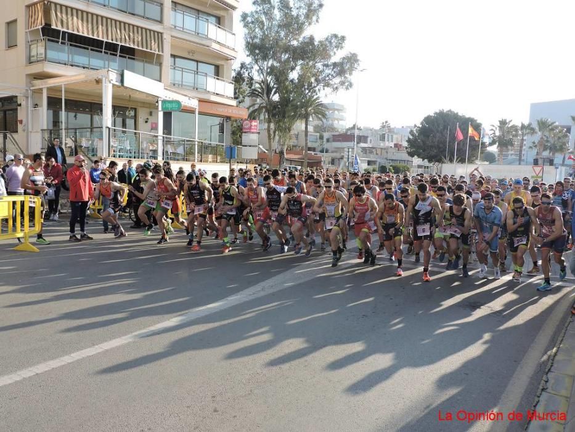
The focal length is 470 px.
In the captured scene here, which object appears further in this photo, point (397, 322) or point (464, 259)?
point (464, 259)

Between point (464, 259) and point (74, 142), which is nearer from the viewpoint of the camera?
point (464, 259)

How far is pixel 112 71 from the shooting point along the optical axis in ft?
59.6

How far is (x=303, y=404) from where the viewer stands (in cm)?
384

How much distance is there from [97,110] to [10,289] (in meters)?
19.4

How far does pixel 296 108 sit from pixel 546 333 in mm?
33110

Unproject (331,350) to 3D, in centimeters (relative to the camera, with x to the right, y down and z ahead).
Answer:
(48, 144, 501)

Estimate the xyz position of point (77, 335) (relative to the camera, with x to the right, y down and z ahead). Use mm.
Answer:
(-2332, 1323, 5191)

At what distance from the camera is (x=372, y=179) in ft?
50.7

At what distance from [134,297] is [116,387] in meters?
2.83

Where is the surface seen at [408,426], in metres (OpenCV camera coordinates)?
(0.93, 1.61, 3.57)

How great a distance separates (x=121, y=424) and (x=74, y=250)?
24.1ft

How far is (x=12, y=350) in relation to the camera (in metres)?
4.69

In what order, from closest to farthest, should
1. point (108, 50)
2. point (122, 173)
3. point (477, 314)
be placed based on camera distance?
point (477, 314)
point (122, 173)
point (108, 50)

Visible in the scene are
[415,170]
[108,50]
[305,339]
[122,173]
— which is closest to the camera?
[305,339]

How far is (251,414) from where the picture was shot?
366 centimetres

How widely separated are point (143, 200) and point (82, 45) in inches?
589

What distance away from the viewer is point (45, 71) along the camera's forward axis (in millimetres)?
21062

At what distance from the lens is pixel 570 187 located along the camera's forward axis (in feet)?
45.0

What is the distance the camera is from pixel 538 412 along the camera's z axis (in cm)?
390

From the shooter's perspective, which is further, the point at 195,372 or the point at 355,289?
the point at 355,289

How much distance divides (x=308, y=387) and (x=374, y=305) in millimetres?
2875

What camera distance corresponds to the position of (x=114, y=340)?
16.6 ft
